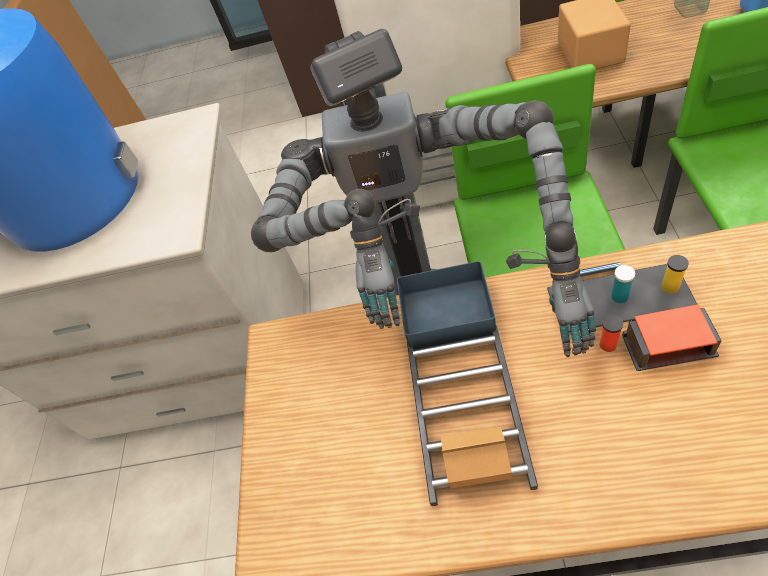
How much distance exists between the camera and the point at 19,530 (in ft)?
7.359

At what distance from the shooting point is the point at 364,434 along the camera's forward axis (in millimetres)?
1347

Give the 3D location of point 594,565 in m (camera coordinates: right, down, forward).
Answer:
(0.578, 0.762, 1.589)

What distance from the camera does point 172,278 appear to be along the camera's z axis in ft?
5.396

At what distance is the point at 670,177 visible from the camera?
2191 millimetres

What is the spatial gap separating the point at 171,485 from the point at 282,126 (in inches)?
83.01

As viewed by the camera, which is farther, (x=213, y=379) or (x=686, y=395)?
(x=213, y=379)

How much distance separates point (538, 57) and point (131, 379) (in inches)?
74.26

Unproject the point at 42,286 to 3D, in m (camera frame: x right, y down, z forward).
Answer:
(-0.937, -0.004, 1.588)

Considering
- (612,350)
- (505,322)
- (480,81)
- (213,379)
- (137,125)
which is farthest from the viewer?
(480,81)

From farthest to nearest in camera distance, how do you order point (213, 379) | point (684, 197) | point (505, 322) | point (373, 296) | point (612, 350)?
point (684, 197) → point (213, 379) → point (505, 322) → point (612, 350) → point (373, 296)

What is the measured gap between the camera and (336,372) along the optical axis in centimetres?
146.0

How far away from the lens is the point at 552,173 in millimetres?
1175

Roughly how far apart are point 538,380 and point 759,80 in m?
1.327

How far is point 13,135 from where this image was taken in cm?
137.1

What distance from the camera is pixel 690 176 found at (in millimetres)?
1982

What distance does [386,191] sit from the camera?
4.963 feet

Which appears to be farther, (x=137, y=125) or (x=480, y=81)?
(x=480, y=81)

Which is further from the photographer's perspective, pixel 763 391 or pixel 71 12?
pixel 71 12

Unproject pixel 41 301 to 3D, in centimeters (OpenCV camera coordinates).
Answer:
(-98.8, 3.9, 166.9)

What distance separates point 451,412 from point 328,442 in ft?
0.975

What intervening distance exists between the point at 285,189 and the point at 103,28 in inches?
145.87

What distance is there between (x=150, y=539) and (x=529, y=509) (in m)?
1.555
